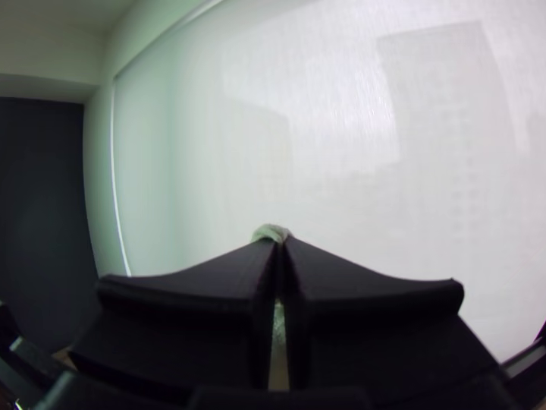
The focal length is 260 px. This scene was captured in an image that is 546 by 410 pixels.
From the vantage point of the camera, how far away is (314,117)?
51.7cm

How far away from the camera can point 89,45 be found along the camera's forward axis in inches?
41.15

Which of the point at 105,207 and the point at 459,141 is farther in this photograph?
the point at 105,207

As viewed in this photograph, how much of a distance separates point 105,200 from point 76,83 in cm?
70.6

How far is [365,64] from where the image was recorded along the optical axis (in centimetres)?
44.0

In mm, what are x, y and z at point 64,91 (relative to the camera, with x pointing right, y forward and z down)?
(-1292, 1091, -635)

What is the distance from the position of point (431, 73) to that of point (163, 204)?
856 millimetres

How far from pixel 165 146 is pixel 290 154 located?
18.65 inches

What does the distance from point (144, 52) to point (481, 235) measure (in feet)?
4.173

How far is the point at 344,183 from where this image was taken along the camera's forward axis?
50.3cm

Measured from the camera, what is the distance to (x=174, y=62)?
75.3cm

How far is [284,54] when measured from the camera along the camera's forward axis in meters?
0.531

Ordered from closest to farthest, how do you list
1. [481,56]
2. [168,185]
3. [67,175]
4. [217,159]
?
[481,56], [217,159], [168,185], [67,175]

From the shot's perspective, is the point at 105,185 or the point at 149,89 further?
the point at 105,185

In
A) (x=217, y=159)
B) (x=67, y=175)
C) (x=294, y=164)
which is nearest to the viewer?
(x=294, y=164)

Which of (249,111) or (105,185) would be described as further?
(105,185)

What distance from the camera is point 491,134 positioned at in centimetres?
33.2

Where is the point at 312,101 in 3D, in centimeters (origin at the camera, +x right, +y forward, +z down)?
(8.2, 51.4, -21.7)

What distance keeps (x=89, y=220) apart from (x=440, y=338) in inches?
70.73

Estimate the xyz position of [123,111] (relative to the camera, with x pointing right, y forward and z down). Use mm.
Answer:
(-674, 976, -395)

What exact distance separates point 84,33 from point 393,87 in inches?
66.36

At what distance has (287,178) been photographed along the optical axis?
1.875 ft

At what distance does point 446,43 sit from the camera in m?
0.341
